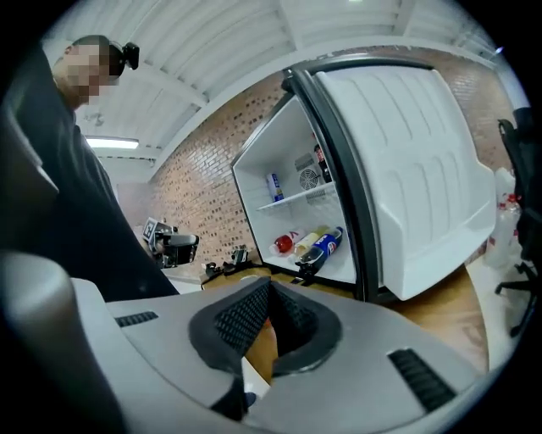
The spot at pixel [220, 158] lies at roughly 1.47 m from the camera.
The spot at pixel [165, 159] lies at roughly 1.93 m from the camera.
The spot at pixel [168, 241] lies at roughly 0.30 m from the camera.
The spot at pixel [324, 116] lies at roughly 0.15 m from the camera.
